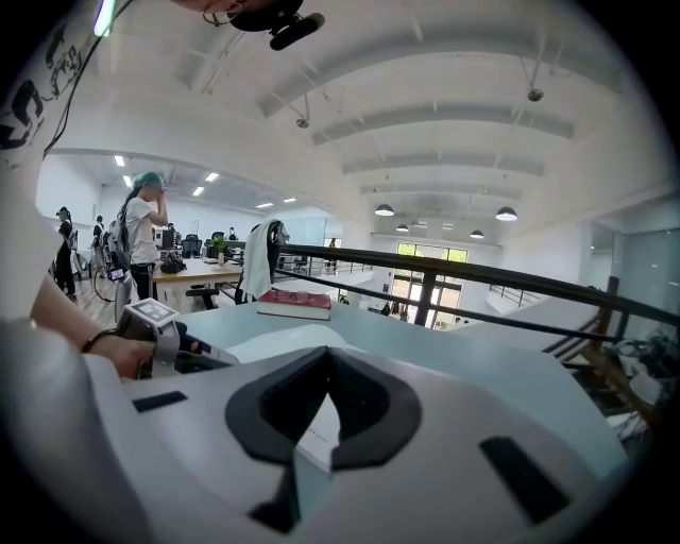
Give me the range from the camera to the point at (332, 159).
4.377 metres

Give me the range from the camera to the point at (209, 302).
1.103 metres

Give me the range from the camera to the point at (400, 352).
0.436 metres

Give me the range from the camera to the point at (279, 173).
3.184 metres

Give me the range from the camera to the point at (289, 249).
1.155 metres

